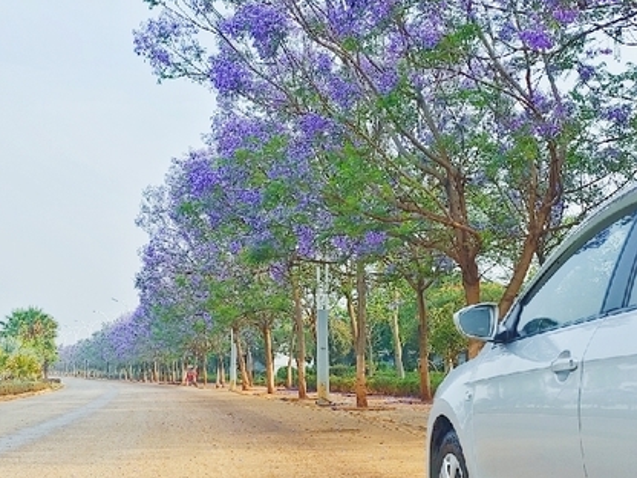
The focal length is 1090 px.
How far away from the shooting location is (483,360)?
207 inches

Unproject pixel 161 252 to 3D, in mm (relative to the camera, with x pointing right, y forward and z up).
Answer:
(-5676, 39035, -470)

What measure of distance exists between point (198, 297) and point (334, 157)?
26.3 metres

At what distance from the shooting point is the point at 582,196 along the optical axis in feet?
57.3

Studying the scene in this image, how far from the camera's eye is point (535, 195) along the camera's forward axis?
1646 centimetres

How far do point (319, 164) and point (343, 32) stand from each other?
3033 mm

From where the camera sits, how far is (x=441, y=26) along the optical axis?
14.9 metres

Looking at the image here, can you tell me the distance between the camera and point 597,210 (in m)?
4.62

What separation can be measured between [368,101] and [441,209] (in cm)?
217

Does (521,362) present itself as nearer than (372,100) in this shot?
Yes

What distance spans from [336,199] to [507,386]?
1213 centimetres

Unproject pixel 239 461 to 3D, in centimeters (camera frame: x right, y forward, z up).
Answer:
(-87, 1196, -246)

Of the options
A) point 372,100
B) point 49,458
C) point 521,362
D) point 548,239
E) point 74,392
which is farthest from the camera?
point 74,392

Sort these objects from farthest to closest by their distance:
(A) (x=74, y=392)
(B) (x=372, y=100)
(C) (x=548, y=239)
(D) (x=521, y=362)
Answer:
(A) (x=74, y=392) > (C) (x=548, y=239) > (B) (x=372, y=100) > (D) (x=521, y=362)

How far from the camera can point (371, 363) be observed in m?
62.1

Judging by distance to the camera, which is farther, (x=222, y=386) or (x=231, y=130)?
(x=222, y=386)

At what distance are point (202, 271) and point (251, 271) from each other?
7.68 feet

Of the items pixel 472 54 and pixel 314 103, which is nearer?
pixel 472 54

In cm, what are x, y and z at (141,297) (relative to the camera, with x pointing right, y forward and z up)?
(-799, 4870, -267)

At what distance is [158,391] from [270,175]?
3900 cm

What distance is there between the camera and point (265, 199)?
17939 millimetres

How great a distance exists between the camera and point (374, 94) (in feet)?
51.4

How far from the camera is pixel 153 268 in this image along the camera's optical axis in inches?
1595
